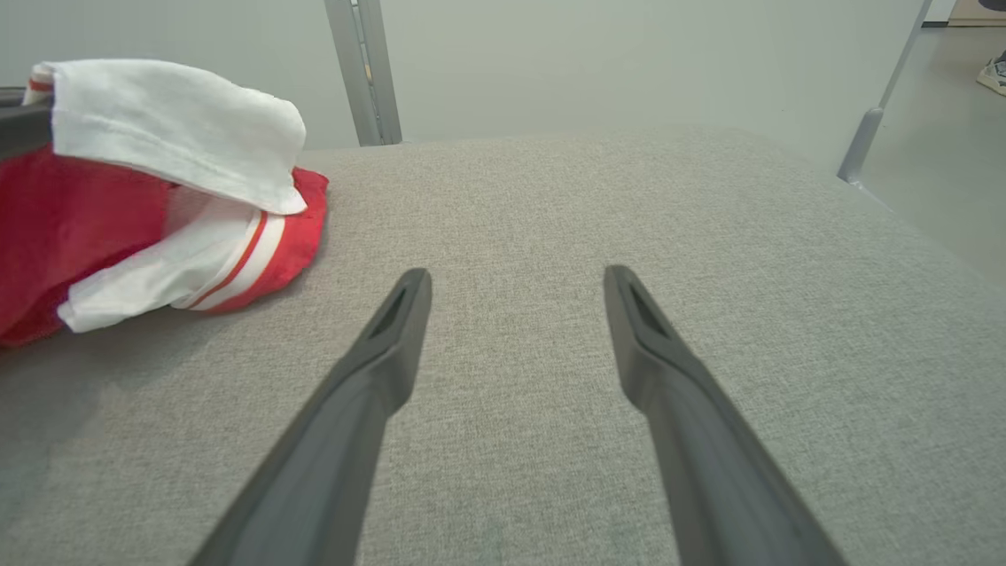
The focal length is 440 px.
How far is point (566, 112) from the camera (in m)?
0.776
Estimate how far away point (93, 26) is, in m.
0.593
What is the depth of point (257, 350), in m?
0.221
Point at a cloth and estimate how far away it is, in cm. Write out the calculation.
Pixel: (152, 116)
Endpoints: (158, 176), (188, 66)
Apparent span = sqrt((188 - 158)^2 + (176 - 66)^2) = 114 px
Real span ≈ 5.5 cm
Depth = focal length * real span / apparent span = 440 * 5.5 / 114 = 21.2 cm
